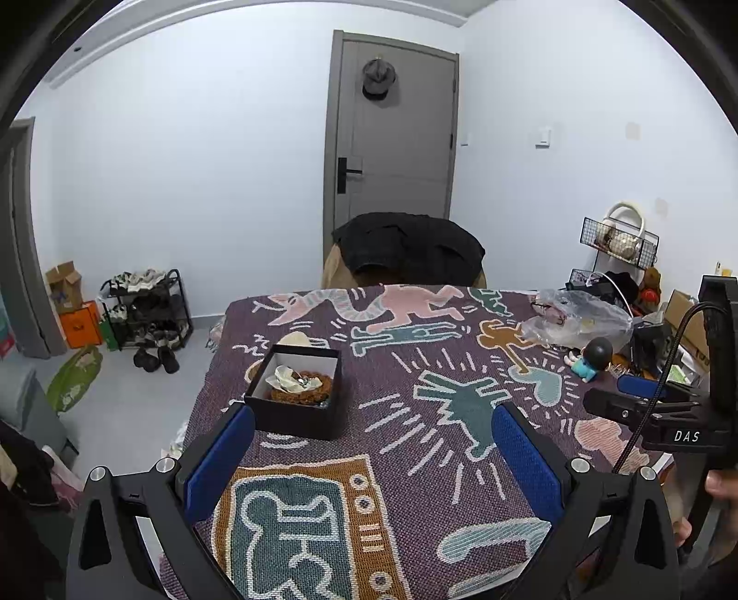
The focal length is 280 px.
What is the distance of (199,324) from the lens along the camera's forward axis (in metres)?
1.828

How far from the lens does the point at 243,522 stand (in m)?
0.214

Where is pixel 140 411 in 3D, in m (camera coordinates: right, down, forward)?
(-1.256, 0.489, 1.109)

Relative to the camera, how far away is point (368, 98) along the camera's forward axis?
1.375 meters

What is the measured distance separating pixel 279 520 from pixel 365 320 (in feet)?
1.414

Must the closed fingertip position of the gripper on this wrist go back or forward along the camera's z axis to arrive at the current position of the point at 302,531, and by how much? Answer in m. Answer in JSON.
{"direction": "forward", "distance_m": 0.088}

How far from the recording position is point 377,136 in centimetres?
152.8

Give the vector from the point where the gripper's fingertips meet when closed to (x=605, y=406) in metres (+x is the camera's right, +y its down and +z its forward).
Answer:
(0.157, 0.022, 0.005)

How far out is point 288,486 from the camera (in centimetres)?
26.1

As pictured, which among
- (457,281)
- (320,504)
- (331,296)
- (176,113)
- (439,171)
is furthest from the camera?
(439,171)

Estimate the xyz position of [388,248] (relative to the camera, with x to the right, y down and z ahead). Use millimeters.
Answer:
(51, -215, 827)

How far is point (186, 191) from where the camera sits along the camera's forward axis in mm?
1374

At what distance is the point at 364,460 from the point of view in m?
0.305

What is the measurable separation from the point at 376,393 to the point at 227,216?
64.91 inches

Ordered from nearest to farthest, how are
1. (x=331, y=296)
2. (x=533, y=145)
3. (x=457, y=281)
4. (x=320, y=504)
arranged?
(x=320, y=504)
(x=331, y=296)
(x=457, y=281)
(x=533, y=145)

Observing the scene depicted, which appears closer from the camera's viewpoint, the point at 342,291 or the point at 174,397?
the point at 342,291

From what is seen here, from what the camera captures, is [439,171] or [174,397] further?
[439,171]

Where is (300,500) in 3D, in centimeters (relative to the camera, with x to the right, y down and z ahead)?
(-7.4, 18.9, 25.0)

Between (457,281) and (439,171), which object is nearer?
(457,281)

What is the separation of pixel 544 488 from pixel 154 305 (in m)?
2.062

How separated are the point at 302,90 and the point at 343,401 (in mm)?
1784

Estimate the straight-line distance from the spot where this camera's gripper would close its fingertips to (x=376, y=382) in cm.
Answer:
30.6

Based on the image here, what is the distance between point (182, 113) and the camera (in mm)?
1102

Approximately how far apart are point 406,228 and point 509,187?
83.1cm

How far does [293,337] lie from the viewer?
52.3 cm

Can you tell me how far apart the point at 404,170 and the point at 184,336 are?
6.158 ft

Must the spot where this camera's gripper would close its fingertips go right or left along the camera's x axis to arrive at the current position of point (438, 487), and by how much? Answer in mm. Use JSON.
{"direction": "right", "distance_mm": 76}
